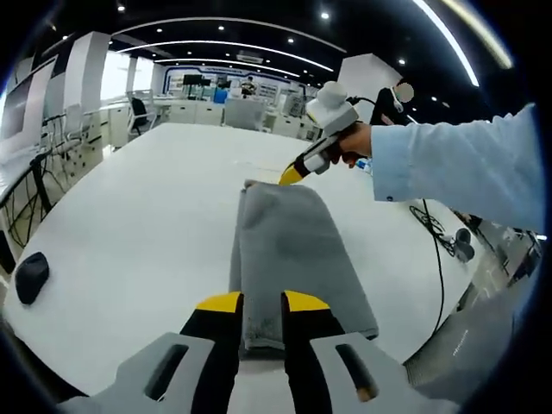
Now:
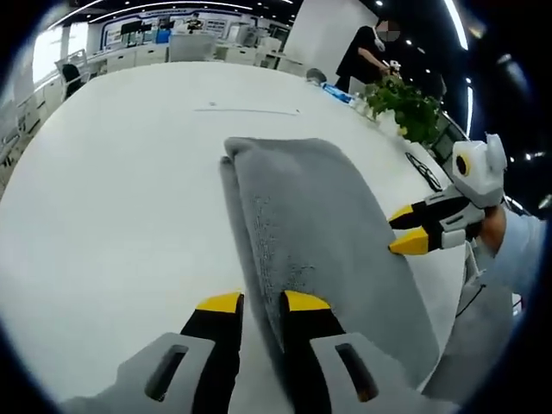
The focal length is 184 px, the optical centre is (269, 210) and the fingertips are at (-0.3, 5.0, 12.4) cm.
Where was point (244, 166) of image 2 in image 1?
[250, 195]
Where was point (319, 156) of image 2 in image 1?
[301, 194]
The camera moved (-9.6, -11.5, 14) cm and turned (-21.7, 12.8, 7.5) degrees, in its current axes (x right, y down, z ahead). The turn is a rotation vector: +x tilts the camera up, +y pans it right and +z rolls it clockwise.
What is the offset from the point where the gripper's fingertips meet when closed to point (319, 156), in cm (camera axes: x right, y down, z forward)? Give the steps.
In image 1: (301, 194)
Lens distortion: small
With the camera's turn undone = (301, 194) rotated by (21.7, -12.8, -7.5) degrees = (253, 116)
Shift in x = 253 - 319 = -66 px
Pixels from centre = 253 - 269 = -16 px
Depth = (focal length * move right - pixels from centre * move ahead) / shift = (184 * (-9.6) - (-16) * 14) / (-66) = (-1766.4 - (-224)) / (-66) = -1542.4 / (-66) = 23.4 cm
Right of the camera ~ 6.8 cm
Down from the camera ~ -7.3 cm
From the fingertips = (right, down, depth) - fingertips = (6.8, -7.3, 23.4) - (-0.3, 5.0, 12.4) = (7.1, -12.3, 11.0) cm
If I closed now, would that point be between the fingertips? no
